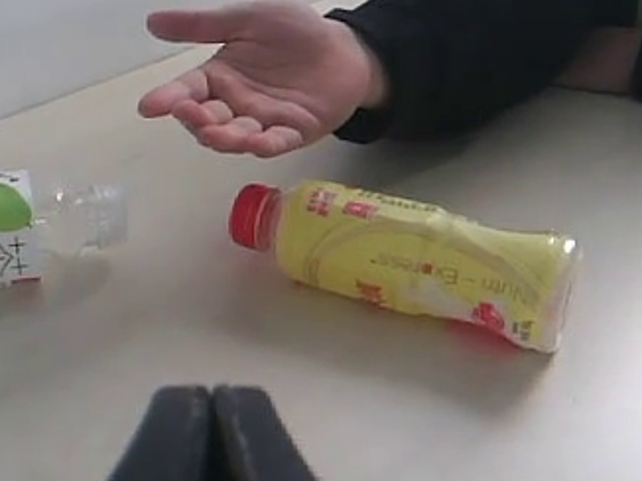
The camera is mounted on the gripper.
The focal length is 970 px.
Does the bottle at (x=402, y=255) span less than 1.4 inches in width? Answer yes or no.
no
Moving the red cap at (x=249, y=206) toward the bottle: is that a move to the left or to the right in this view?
right
